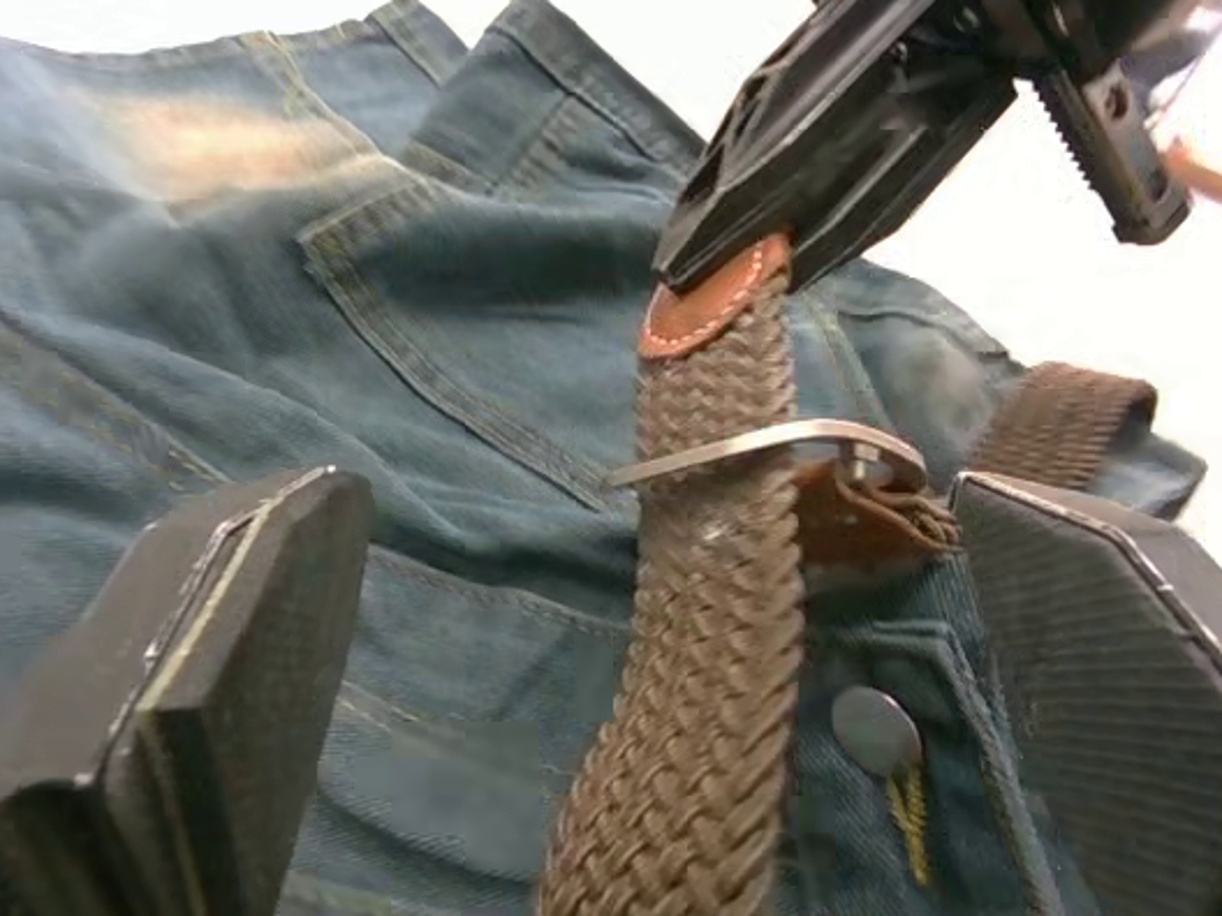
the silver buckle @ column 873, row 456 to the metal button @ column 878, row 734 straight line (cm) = 5.4
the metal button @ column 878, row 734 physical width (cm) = 1.7
